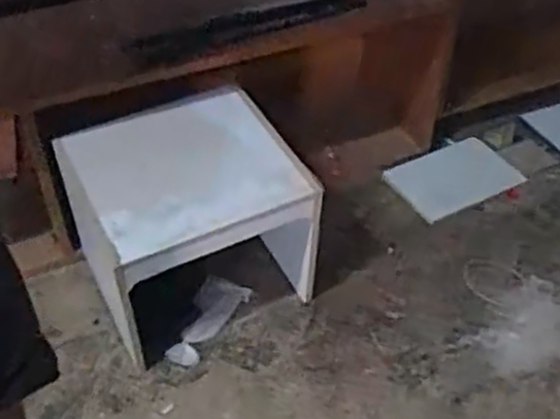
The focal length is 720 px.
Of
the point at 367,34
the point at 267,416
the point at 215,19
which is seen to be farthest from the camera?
the point at 367,34

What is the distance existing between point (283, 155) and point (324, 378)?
0.476m

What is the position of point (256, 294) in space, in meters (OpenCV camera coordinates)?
(-0.054, 0.192, 1.612)

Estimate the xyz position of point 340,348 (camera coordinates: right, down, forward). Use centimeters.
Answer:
(13.1, 30.1, 155.5)

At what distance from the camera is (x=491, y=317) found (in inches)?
64.46

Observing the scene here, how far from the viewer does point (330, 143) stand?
2.038 metres

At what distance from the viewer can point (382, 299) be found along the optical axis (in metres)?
1.636

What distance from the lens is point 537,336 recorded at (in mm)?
1610

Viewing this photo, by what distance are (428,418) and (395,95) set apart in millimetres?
859

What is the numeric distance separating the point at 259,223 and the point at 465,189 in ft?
2.539

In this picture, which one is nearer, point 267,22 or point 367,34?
point 267,22

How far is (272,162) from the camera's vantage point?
1.467 metres

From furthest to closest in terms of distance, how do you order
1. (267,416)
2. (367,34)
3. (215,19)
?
(367,34)
(215,19)
(267,416)

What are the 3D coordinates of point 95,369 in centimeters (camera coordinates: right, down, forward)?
(-38.9, 33.6, 149.9)

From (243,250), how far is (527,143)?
92.4 centimetres

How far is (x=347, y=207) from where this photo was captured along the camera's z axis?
184.6 cm

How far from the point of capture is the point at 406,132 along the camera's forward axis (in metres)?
1.950

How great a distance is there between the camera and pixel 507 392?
59.78 inches

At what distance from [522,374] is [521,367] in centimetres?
1.8

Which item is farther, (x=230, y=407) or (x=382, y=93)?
(x=382, y=93)

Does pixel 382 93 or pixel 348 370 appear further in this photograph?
pixel 382 93

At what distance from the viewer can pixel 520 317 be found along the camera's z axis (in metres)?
1.639

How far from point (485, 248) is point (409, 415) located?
50.9 centimetres
